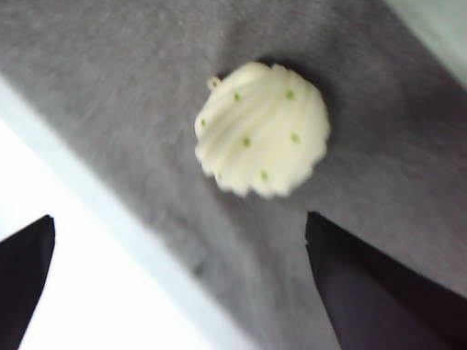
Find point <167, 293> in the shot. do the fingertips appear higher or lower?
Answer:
The fingertips are higher in the shot.
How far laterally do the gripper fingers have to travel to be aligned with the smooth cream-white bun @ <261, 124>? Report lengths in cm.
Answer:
Approximately 3.2 centimeters right.
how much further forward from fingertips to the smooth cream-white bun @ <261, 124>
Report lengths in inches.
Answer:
Roughly 2.0 inches.
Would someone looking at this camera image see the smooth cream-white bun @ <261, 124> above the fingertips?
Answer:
Yes.
